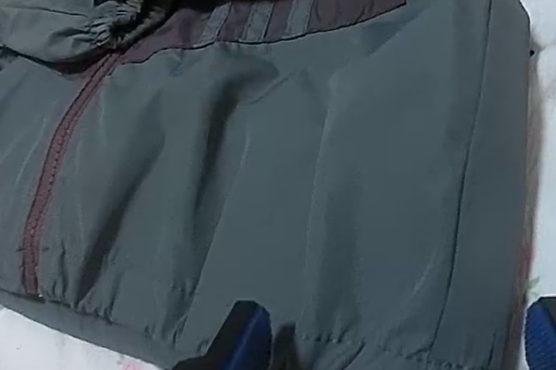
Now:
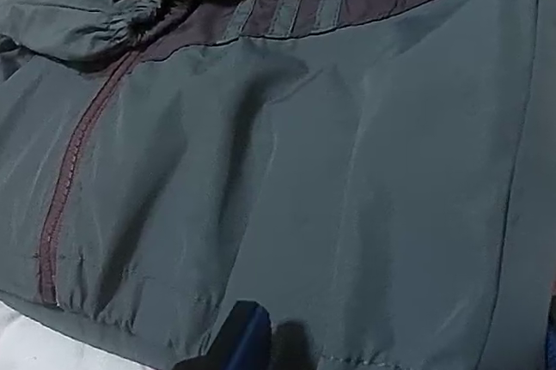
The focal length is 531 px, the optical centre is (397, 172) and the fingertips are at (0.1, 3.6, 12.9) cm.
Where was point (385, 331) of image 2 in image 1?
[352, 310]
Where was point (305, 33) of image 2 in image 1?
[277, 38]
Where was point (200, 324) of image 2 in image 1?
[176, 311]
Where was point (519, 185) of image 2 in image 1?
[473, 172]
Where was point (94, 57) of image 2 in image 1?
[75, 59]
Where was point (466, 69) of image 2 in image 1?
[424, 71]
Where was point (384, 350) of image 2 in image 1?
[351, 328]
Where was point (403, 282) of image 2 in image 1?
[363, 265]
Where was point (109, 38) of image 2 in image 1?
[90, 40]
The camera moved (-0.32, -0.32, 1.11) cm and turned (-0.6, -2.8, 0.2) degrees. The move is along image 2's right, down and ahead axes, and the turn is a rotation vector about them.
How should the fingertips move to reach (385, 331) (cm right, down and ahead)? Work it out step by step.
Match in image 1: (352, 310)
Lens distortion: small
Without the rotation = (352, 310) rotated by (0.6, 2.8, -0.2) degrees = (379, 304)
Parallax in y = 304 − 331 = -27 px
Pixels from centre = 304 − 172 = 132 px
Depth = (focal length × move down − pixels from centre × move ahead) / parallax = (531 × (-0.32) − 132 × 1.11) / (-27) = (-169.92 − 146.52) / (-27) = -316.44 / (-27) = 11.7 cm
Right of the camera = (x − centre x) × depth / focal length = (385 − 397) × 11.7 / 531 = -0.3 cm
Down from the camera = (y − centre y) × depth / focal length = (331 − 172) × 11.7 / 531 = 3.5 cm
Offset = (right, down, depth) − fingertips = (-0.3, 3.5, 11.7) − (0.1, 3.6, 12.9) = (-0.4, -0.1, -1.2) cm
Is that point where the fingertips would close? yes
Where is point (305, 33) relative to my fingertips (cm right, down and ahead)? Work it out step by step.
Match in image 1: (277, 38)
Lens distortion: small
Without the rotation = (277, 38) rotated by (0.6, 2.8, -0.2) degrees = (303, 34)
Parallax in x = 303 − 305 = -2 px, too small to triangulate
Depth by eye ≈ 18.4 cm
Right of the camera ≈ -3.3 cm
Down from the camera ≈ -5.0 cm
Offset = (right, down, depth) − fingertips = (-3.3, -5.0, 18.4) − (0.1, 3.6, 12.9) = (-3.4, -8.6, 5.5) cm
Is that point where the fingertips would close? no
